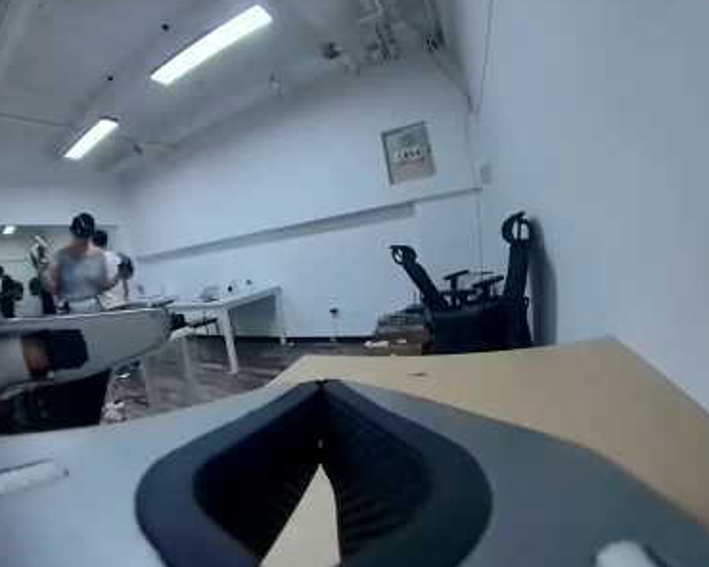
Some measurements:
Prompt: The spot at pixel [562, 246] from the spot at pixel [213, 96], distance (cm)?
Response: Around 364 centimeters

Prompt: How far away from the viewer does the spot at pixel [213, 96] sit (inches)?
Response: Around 108 inches

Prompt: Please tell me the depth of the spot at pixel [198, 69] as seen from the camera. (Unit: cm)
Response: Around 224 centimeters

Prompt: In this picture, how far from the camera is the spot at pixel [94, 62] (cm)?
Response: Around 164 centimeters

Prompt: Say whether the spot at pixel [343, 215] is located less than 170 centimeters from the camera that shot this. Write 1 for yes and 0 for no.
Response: 0

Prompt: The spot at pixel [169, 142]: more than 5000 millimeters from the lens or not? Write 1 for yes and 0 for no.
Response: 0

